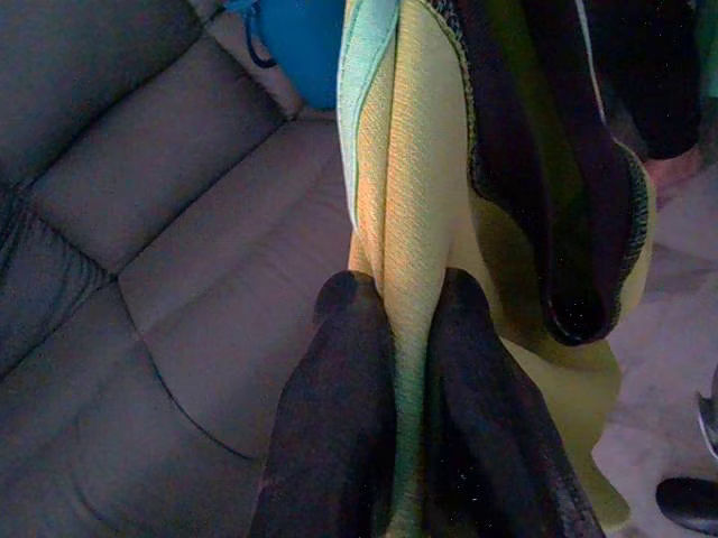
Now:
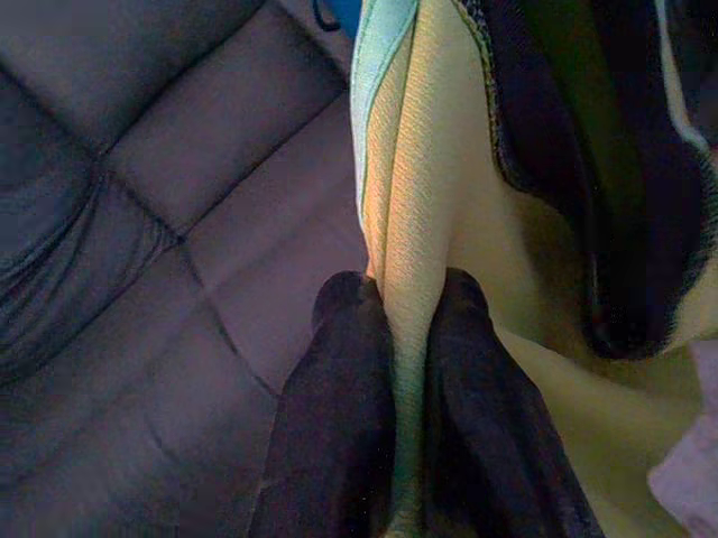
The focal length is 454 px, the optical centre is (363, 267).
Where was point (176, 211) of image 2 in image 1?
[107, 248]
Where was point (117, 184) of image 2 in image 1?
[40, 221]
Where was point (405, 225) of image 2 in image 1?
moved
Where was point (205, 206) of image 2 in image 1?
[139, 243]
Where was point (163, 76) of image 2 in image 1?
[91, 110]
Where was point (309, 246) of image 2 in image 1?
[246, 283]
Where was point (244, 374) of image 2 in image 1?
[180, 420]
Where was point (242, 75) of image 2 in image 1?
[177, 110]
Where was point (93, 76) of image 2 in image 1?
[12, 110]
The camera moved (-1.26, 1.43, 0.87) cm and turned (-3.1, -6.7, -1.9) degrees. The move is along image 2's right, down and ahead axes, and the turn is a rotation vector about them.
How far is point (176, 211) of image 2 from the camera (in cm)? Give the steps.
Match in image 1: (107, 248)
Lens distortion: small
Corrected for the turn = (107, 248) rotated by (3.1, 6.7, 1.9) degrees = (173, 218)
Disparity in y = 218 - 211 = 7 px, too small to triangulate
Estimated depth ≈ 94.8 cm
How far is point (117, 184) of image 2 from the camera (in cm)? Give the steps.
Match in image 1: (40, 221)
Lens distortion: small
Corrected for the turn = (40, 221) rotated by (3.1, 6.7, 1.9) degrees = (114, 191)
Disparity in y = 191 - 184 = 7 px, too small to triangulate
Estimated depth ≈ 95.2 cm
